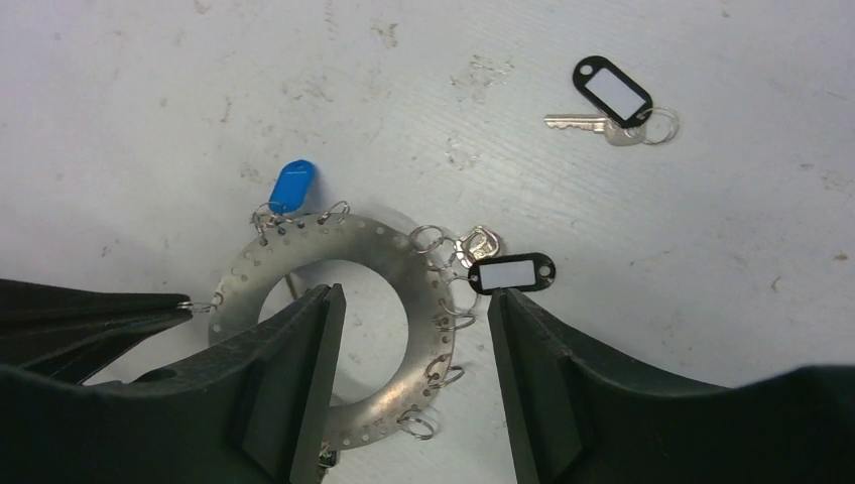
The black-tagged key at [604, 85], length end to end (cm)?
About 4.8 centimeters, I think.
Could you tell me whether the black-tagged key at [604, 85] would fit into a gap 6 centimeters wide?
Yes
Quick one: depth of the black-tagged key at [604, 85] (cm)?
Depth: 23.6 centimeters.
